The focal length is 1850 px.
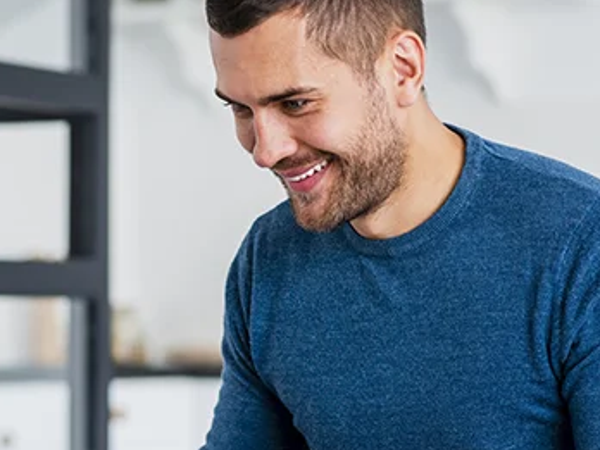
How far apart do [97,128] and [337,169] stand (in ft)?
5.07

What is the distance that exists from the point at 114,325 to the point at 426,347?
364 cm

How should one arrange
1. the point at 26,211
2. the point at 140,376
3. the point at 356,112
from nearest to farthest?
the point at 356,112 → the point at 26,211 → the point at 140,376

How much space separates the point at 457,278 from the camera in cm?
168

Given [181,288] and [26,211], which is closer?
[26,211]

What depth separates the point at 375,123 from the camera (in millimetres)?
1648

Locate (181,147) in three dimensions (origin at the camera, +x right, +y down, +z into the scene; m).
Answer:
(-0.35, -0.23, 5.54)

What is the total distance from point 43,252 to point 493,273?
1.59m

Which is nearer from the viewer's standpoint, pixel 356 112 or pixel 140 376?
pixel 356 112

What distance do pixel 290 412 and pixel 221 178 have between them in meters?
3.66

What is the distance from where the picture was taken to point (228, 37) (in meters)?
1.60

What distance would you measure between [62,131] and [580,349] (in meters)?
1.69

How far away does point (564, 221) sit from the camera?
1.63 metres

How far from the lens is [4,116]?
3.00m

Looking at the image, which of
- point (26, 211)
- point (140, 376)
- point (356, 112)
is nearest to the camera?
point (356, 112)

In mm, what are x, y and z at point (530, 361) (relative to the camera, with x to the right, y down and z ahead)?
(203, 120, 1632)

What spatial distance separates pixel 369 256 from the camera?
5.69ft

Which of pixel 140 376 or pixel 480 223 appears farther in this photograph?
pixel 140 376

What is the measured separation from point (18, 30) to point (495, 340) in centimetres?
156

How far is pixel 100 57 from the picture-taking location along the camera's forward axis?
10.3 ft

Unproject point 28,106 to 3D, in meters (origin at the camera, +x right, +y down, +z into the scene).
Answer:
(-0.45, -0.20, 3.04)

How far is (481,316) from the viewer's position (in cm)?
166

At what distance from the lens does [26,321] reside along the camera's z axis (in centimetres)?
305
